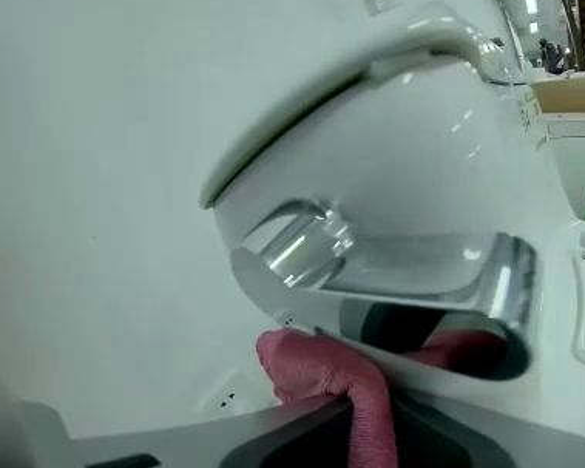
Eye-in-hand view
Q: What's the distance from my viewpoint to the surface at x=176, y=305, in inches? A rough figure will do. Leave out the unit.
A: 11
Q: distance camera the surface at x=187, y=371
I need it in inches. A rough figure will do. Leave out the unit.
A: 10
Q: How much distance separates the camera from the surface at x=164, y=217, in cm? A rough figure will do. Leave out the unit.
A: 28
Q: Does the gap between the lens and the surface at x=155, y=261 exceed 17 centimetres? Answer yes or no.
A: Yes
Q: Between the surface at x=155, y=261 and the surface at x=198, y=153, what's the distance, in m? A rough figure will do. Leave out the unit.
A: 0.13
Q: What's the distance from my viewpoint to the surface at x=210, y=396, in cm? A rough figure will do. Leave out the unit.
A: 27
